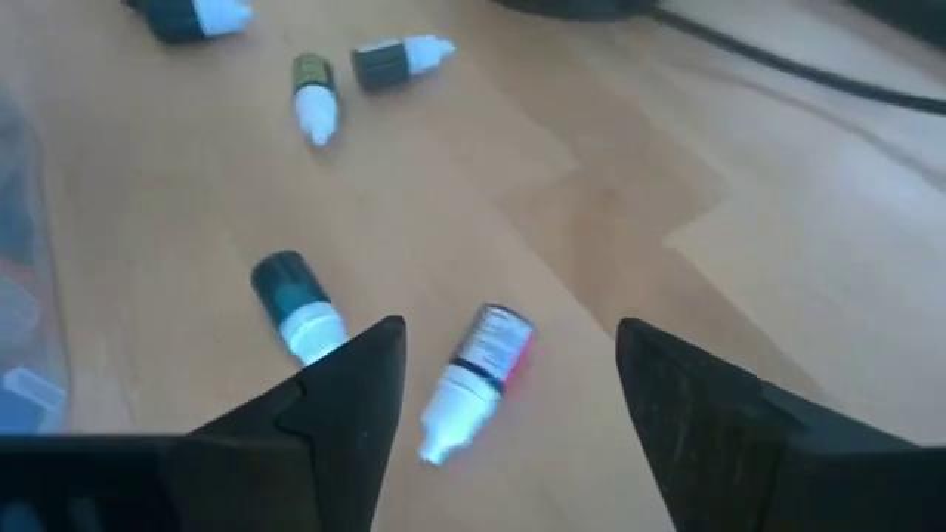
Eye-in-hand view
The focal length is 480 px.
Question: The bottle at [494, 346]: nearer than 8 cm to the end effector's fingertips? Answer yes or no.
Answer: yes

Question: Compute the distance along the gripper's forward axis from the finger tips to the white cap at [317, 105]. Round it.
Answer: Close to 12 cm.

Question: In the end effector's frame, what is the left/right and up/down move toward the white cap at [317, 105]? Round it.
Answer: It's 8 cm left and 5 cm up in the gripper's frame.

